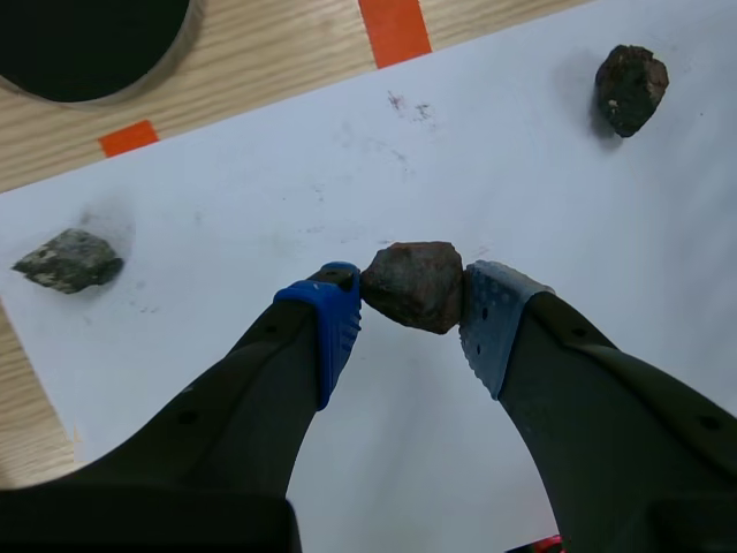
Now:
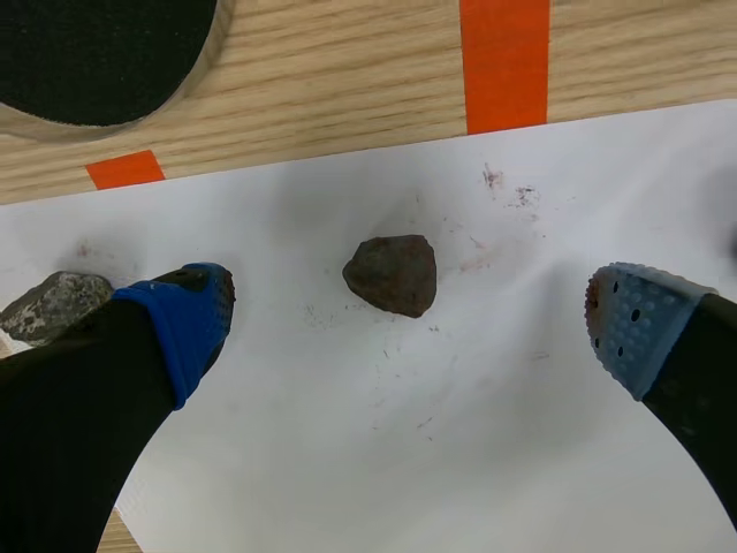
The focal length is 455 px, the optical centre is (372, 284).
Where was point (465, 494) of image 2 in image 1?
[454, 421]
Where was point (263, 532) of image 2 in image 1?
hidden
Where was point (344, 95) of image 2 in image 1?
[286, 57]
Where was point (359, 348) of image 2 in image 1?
hidden
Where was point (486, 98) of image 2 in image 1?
[384, 45]
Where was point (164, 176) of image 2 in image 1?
[158, 138]
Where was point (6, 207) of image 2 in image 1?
[32, 184]
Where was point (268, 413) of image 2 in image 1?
hidden
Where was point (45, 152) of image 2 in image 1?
[67, 133]
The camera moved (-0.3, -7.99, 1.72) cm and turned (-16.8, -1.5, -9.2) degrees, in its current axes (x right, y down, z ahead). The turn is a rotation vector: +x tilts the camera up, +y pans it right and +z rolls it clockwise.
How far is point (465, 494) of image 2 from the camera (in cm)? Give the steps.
Same point in image 1: (454, 421)
Lens distortion: small
With the camera's turn undone = (454, 421) rotated by (16.8, 1.5, 9.2) degrees = (451, 296)
Shift in y = 296 − 494 = -198 px
Pixels from centre = 296 − 284 = 12 px
Depth = (focal length × move down − pixels from centre × move ahead) ÷ shift = (455 × (-7.99) − 12 × 1.72) ÷ (-198) = (-3635.45 − 20.64) ÷ (-198) = -3656.09 ÷ (-198) = 18.5 cm
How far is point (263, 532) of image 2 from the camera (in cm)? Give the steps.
Same point in image 1: hidden, so can't triangulate
Depth by eye ≈ 20.0 cm
